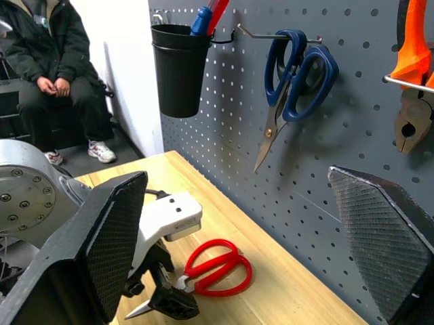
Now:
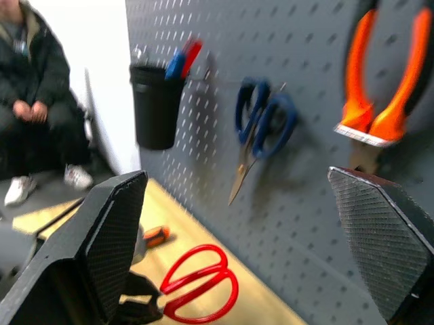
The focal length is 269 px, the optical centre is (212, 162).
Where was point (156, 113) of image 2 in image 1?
[180, 77]
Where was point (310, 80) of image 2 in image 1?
[353, 30]
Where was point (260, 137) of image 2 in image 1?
[291, 98]
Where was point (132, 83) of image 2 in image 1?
[154, 48]
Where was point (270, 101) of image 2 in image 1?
[306, 56]
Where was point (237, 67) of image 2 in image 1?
[266, 23]
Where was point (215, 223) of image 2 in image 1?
[239, 194]
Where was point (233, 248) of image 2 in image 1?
[257, 218]
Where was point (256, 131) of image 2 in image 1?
[288, 91]
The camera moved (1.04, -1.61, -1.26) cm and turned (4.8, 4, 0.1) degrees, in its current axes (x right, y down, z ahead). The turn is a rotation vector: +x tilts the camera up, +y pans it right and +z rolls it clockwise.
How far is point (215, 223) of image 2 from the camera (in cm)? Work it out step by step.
Same point in image 1: (239, 194)
Lens distortion: small
Without the rotation = (239, 194) rotated by (-4.8, -4, -0.1) degrees = (220, 217)
Parallax in y = 217 - 223 = -6 px, too small to triangulate
Estimated depth ≈ 51.4 cm
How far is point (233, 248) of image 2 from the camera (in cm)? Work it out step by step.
Same point in image 1: (257, 218)
Lens distortion: small
Without the rotation = (257, 218) rotated by (-4.8, -4, -0.1) degrees = (239, 241)
Parallax in y = 241 - 248 = -7 px, too small to triangulate
Estimated depth ≈ 48.3 cm
